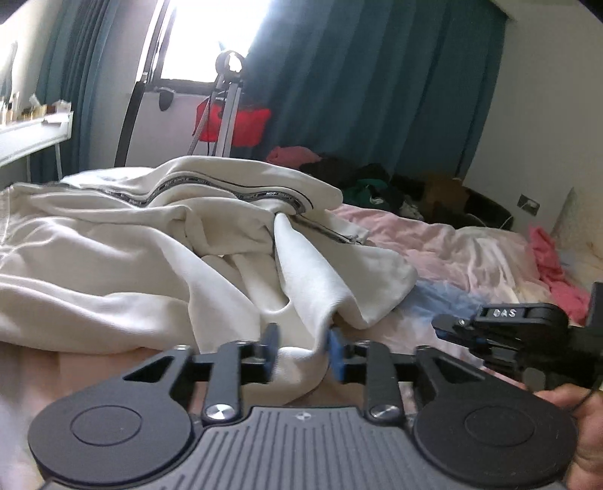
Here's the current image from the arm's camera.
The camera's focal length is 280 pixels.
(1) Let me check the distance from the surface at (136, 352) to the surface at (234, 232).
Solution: about 201 millimetres
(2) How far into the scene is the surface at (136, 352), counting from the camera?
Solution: about 206 millimetres
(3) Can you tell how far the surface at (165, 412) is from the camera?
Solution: about 54 millimetres
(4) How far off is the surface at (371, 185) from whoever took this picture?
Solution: about 1330 millimetres
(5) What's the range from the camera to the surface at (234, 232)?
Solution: about 358 millimetres
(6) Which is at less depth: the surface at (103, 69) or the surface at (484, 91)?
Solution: the surface at (103, 69)
